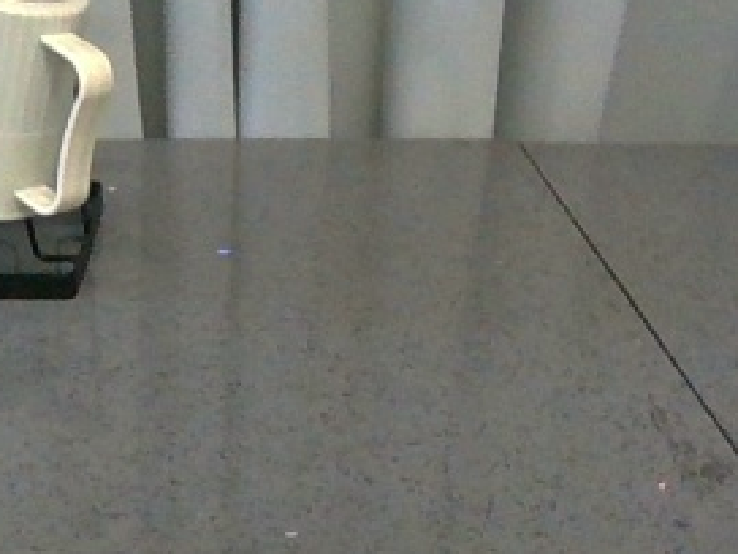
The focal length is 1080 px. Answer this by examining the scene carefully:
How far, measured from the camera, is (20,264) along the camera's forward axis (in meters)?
0.529

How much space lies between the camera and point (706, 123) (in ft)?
2.650

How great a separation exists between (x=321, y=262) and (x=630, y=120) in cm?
31.9

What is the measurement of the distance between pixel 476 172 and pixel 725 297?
0.655 feet

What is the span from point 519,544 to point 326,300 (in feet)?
0.631

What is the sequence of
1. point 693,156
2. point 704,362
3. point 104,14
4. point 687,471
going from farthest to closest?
1. point 693,156
2. point 104,14
3. point 704,362
4. point 687,471

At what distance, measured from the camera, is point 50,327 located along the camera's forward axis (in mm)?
477

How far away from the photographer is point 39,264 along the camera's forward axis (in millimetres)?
531

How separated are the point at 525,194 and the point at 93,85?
0.317 meters

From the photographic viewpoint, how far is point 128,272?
0.540m

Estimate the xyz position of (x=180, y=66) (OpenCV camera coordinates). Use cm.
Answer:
(-12.7, -14.1, 73.0)

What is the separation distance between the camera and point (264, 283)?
53.6 centimetres

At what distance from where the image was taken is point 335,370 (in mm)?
459

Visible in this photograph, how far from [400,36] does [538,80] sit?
9.8cm

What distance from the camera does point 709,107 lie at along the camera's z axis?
0.804 m

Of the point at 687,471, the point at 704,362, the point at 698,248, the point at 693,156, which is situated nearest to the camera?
the point at 687,471

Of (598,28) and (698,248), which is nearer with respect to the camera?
(698,248)

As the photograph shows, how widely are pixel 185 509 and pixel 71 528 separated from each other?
4.0 cm

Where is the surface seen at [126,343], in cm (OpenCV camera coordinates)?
(-10.7, 2.9, 46.9)

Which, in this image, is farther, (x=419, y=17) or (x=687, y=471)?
(x=419, y=17)

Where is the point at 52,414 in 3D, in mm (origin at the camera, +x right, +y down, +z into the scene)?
(-124, 54, 411)

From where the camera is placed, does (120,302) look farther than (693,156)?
No

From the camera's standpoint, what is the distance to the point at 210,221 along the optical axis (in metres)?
0.609
